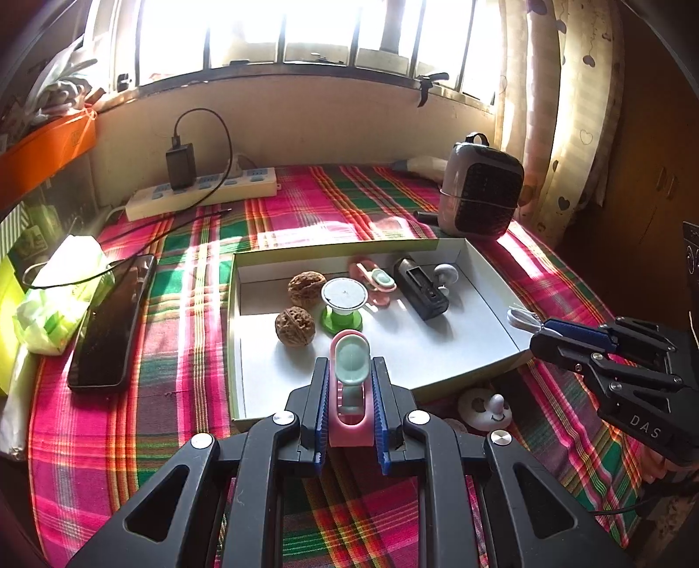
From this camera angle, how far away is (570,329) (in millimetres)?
135

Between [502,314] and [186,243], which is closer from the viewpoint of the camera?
[502,314]

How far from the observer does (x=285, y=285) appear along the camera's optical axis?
241 mm

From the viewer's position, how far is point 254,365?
0.180 metres

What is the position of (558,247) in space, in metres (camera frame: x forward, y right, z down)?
(0.800, 0.814, -0.192)

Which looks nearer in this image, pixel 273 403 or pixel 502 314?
pixel 273 403

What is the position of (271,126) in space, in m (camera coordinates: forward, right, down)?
(0.422, -0.146, -0.322)

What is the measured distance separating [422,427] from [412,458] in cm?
1.1

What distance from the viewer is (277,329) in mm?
187

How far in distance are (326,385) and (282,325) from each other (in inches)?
3.72

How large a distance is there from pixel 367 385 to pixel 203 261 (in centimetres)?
23.5

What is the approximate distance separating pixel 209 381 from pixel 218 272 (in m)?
0.121

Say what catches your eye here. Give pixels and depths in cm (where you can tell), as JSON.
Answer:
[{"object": "green-based white spool", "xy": [343, 306], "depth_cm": 19.0}, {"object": "black charger", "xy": [421, 288], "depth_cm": 23.2}, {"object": "white suction hook", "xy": [487, 408], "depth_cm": 15.3}, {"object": "grey hook", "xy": [445, 275], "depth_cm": 25.4}, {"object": "phone", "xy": [111, 323]}, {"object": "open white box", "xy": [480, 279], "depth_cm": 26.1}]

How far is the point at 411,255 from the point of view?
10.78 inches

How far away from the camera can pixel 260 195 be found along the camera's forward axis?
372mm

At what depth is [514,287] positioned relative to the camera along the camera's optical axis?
0.944ft

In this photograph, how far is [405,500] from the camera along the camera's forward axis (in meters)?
0.126

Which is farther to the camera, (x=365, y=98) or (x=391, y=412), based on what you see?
(x=365, y=98)
